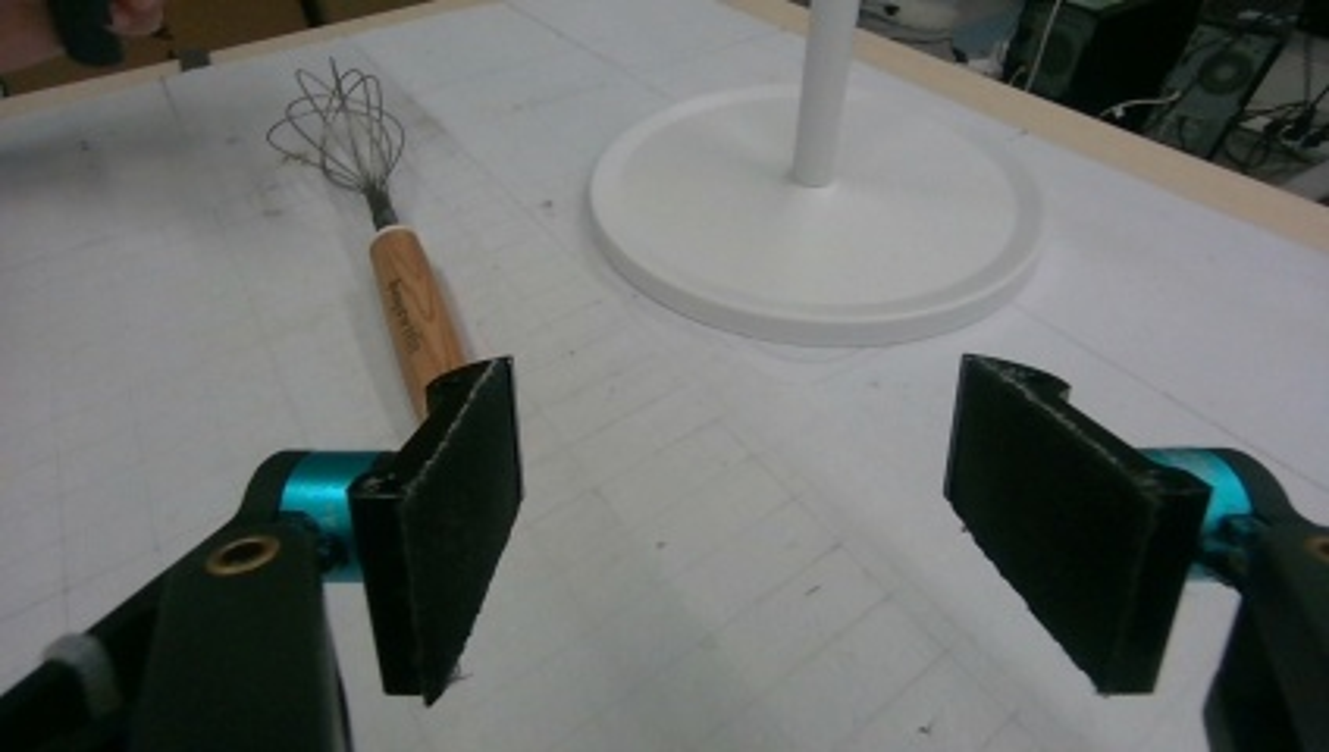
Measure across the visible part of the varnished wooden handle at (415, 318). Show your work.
True size ≈ 2.1 cm
Endpoints: (390, 327), (447, 309)
Apparent size = √((447 - 390)² + (327 - 309)²) = 60 px
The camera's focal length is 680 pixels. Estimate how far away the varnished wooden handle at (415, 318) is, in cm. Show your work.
Depth = focal length × true size / apparent size = 680 × 2.1 / 60 = 23.8 cm
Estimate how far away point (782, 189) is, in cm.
31.1
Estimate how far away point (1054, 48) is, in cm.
129.8
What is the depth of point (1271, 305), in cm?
25.8
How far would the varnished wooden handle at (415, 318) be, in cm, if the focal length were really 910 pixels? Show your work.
Depth = focal length × true size / apparent size = 910 × 2.1 / 60 = 31.9 cm
